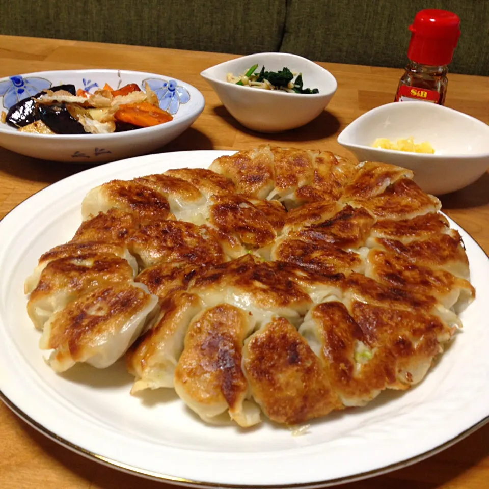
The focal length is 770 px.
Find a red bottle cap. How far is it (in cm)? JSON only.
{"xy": [434, 37], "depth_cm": 53.5}
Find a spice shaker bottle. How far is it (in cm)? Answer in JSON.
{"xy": [429, 56], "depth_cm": 54.3}
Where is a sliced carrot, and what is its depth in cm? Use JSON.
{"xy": [142, 114], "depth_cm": 57.0}
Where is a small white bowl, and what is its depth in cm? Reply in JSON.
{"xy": [272, 101], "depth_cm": 58.5}
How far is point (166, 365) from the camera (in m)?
0.367
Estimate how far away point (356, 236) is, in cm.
41.4
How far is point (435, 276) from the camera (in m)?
0.399
